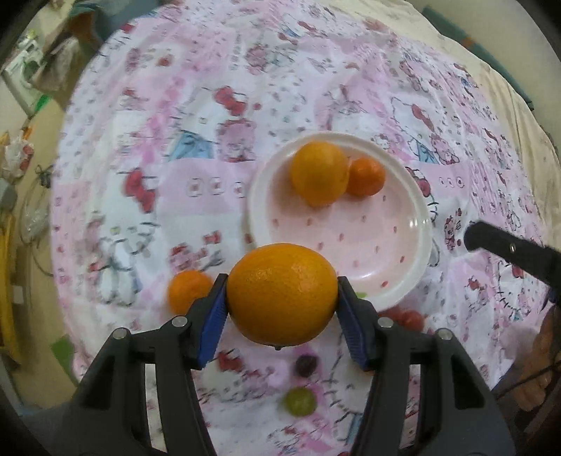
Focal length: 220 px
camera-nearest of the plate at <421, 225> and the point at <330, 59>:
The plate at <421, 225>.
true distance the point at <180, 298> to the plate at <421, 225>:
0.251 m.
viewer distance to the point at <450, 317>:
0.187 m.
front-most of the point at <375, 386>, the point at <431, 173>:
The point at <375, 386>.
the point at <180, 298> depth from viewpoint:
0.147 m.
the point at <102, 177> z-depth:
0.169 m.
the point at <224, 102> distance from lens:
0.237 m.
